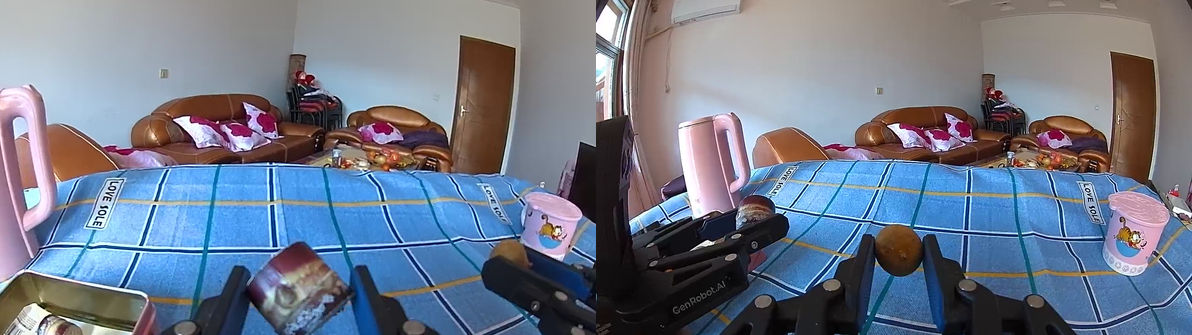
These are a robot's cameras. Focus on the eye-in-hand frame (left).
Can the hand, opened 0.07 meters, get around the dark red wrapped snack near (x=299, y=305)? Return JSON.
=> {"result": true}
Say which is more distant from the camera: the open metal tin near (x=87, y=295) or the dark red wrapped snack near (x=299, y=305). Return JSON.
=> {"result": "open metal tin"}
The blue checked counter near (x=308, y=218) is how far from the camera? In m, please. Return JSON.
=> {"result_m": 0.361}
